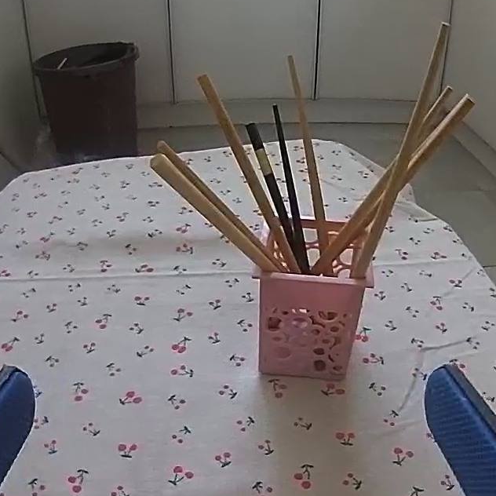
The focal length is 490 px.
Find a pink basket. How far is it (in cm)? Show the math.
Location: (308, 315)
Endpoints: (259, 313), (360, 309)
Apparent size = sqrt((360 - 259)**2 + (313 - 309)**2) = 101 px
True size ~ 6.8 cm
Depth = focal length * true size / apparent size = 490 * 6.8 / 101 = 33.0 cm
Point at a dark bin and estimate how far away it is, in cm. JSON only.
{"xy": [85, 81], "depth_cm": 99.1}
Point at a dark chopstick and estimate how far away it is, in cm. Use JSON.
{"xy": [269, 173], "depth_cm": 35.0}
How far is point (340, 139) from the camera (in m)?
1.336
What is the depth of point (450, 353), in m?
0.371
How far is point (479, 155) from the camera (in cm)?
121.4
